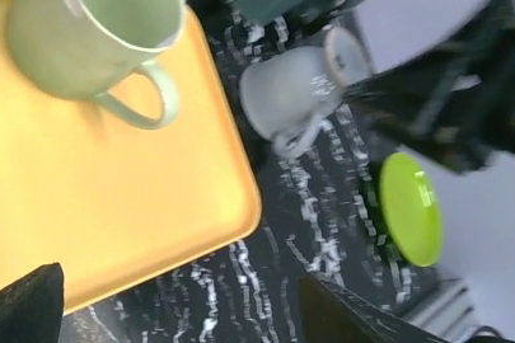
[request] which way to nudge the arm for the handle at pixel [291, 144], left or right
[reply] right
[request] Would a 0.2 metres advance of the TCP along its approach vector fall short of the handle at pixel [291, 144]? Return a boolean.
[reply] true
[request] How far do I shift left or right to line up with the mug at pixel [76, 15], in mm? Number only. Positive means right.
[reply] -61
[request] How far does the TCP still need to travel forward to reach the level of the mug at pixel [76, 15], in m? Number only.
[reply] 0.175
